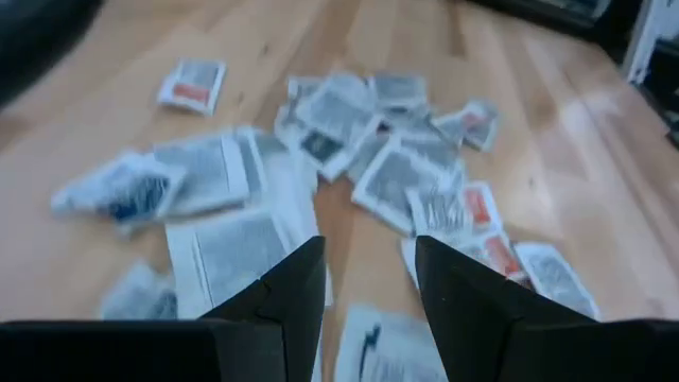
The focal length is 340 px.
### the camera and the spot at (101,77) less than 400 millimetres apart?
yes

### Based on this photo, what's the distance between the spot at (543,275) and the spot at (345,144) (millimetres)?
Best guess: 134 millimetres.

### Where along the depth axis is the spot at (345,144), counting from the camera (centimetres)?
Approximately 21.0 centimetres.

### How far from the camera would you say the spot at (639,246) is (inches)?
The depth is 9.0 inches.

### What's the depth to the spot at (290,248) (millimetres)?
I'd estimate 156 millimetres.

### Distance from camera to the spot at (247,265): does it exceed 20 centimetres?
no

